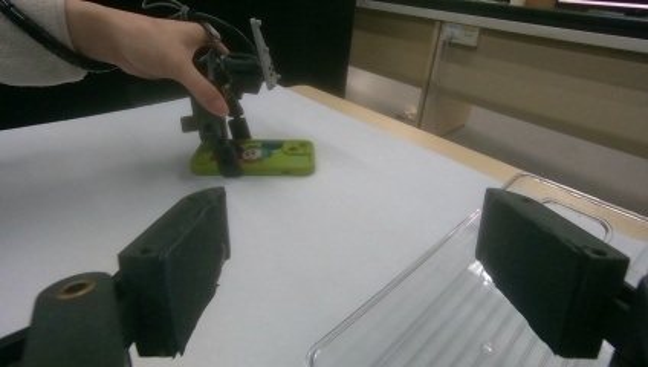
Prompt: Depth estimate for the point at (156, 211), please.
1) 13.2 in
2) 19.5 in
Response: 1

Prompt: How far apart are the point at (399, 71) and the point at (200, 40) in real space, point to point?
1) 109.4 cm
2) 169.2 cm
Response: 2

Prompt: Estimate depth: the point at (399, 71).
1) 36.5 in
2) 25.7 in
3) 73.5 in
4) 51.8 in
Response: 3

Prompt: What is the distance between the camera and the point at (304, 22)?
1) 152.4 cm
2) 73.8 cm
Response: 1

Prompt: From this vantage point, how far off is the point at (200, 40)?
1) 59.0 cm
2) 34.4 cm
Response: 2

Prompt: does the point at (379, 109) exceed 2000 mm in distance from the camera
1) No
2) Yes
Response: 2

